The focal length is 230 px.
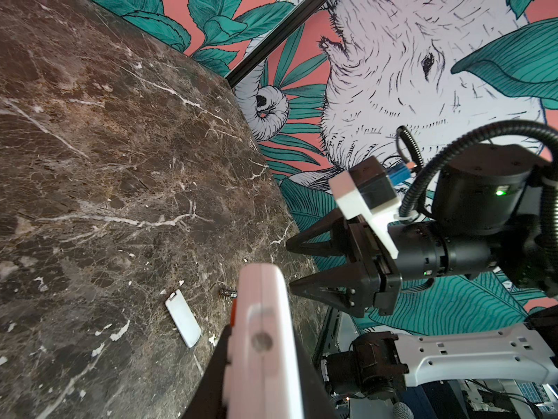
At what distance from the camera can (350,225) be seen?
0.27 meters

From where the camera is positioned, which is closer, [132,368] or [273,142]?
[132,368]

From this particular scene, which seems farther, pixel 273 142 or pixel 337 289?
pixel 273 142

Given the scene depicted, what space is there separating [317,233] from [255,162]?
15.85 inches

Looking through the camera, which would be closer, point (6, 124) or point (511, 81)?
point (6, 124)

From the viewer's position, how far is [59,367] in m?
0.17

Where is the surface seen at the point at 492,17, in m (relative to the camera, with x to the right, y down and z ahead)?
(0.476, -0.402, 0.561)

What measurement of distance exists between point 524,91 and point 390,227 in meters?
0.57

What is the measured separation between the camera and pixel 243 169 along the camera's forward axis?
1.878 ft

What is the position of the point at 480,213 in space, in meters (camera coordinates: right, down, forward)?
(0.170, 0.002, 0.218)

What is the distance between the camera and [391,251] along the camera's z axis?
9.45 inches

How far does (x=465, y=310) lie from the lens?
2.222ft

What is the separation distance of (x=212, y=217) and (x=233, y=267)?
8.8 centimetres

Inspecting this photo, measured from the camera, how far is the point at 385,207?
0.21m

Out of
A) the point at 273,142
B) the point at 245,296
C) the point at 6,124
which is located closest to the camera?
the point at 245,296

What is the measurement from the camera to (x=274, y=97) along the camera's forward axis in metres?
0.76

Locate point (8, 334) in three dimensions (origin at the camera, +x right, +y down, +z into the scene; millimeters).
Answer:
(-193, 84, 152)

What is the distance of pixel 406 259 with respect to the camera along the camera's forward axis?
0.824 ft

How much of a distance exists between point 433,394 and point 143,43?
117.0cm

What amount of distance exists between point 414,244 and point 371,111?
1.716ft

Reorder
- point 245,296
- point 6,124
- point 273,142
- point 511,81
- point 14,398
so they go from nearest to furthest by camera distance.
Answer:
1. point 245,296
2. point 14,398
3. point 6,124
4. point 511,81
5. point 273,142

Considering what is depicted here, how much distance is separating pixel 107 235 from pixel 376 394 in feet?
1.57

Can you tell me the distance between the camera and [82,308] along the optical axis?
194mm
